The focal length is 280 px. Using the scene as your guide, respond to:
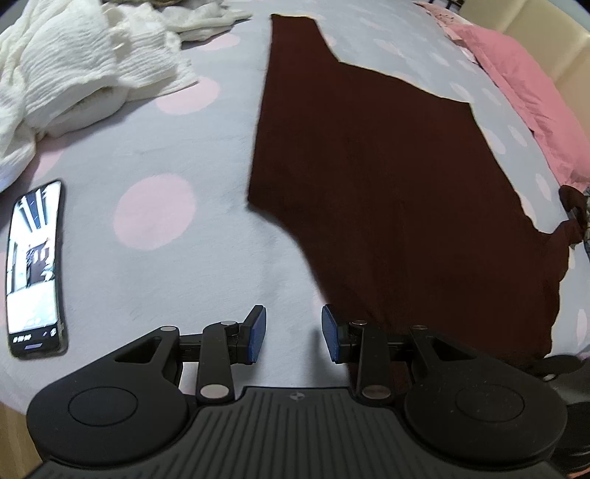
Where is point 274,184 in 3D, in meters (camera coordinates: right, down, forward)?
(-0.017, -0.050, 0.217)

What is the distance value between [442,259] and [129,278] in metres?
0.268

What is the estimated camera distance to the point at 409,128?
1.010 ft

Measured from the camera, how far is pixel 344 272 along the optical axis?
20.6 centimetres

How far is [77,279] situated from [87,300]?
1.9 cm

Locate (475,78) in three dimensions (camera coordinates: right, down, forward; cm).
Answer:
(50.3, -46.9, 53.7)

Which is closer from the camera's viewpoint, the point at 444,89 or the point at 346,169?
the point at 346,169

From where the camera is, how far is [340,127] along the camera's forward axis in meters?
0.271

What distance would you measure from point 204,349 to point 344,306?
0.135 metres

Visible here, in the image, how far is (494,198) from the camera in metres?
0.299

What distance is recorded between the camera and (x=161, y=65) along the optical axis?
0.715 ft

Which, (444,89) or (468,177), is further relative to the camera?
(444,89)

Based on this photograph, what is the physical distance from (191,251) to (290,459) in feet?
0.570

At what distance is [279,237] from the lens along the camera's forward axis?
0.696 feet

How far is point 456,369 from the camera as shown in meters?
0.062

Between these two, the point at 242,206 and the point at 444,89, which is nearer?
the point at 242,206

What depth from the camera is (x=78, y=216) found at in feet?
0.588

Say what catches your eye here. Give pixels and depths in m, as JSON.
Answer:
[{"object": "polka-dot bed", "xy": [155, 265], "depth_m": 0.182}]
